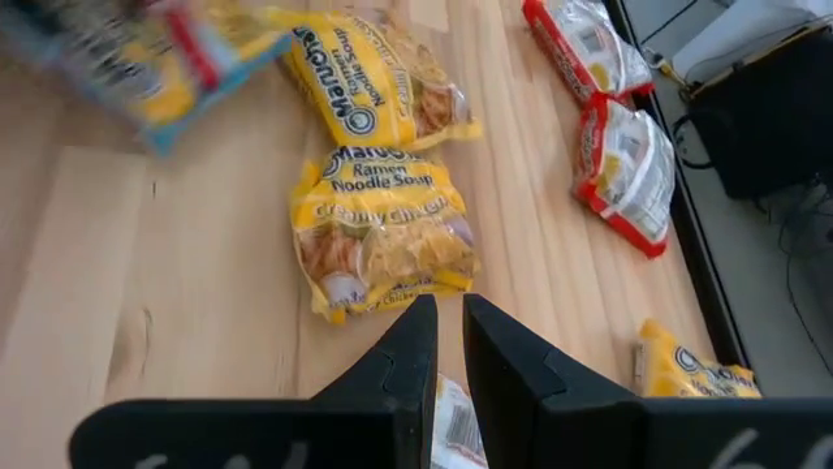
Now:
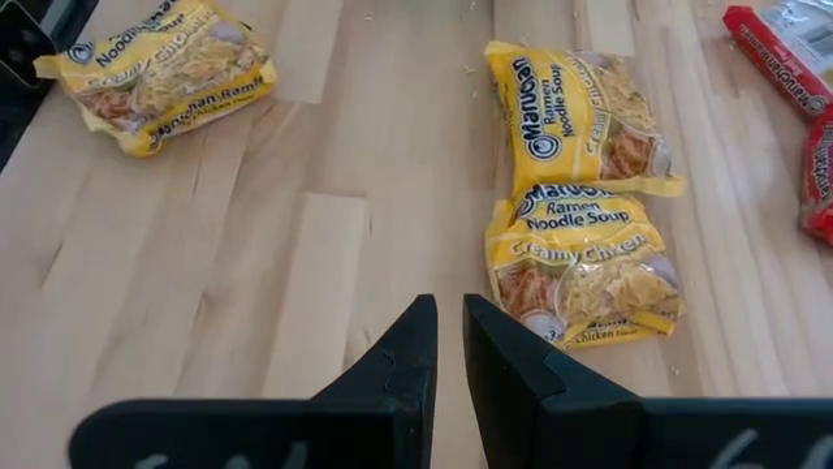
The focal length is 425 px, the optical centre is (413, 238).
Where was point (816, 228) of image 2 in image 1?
[582, 195]
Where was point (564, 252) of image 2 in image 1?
[368, 213]
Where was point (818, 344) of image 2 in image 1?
[580, 291]
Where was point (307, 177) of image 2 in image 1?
[63, 126]
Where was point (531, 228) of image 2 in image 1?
[336, 190]
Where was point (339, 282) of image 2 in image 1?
[108, 253]
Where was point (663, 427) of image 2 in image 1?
on the gripper
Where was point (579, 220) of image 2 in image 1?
[386, 183]
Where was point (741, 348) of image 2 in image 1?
[526, 299]
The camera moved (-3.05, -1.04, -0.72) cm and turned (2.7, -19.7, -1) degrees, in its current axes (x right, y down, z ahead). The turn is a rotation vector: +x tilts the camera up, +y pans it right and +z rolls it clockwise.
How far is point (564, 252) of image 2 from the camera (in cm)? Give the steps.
Match in image 1: (368, 213)
Lens distortion: small
With the camera's turn undone = (368, 213) rotated by (-2.7, 19.7, 1) degrees = (517, 233)
Parallax in x = 517 - 564 = -47 px
Pixels from centre = 517 - 413 = 104 px
Depth = (focal length · move right - pixels from centre · move ahead) / parallax = (425 · (-3.05) - 104 · (-0.72)) / (-47) = (-1296.25 - (-74.88)) / (-47) = -1221.37 / (-47) = 26.0 cm
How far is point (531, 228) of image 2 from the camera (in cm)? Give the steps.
Match in image 1: (336, 190)
Lens distortion: small
With the camera's turn undone = (336, 190) rotated by (-2.7, 19.7, 1) degrees = (484, 210)
Parallax in x = 484 - 531 = -47 px
Pixels from centre = 484 - 413 = 71 px
Depth = (focal length · move right - pixels from centre · move ahead) / parallax = (425 · (-3.05) - 71 · (-0.72)) / (-47) = (-1296.25 - (-51.12)) / (-47) = -1245.13 / (-47) = 26.5 cm
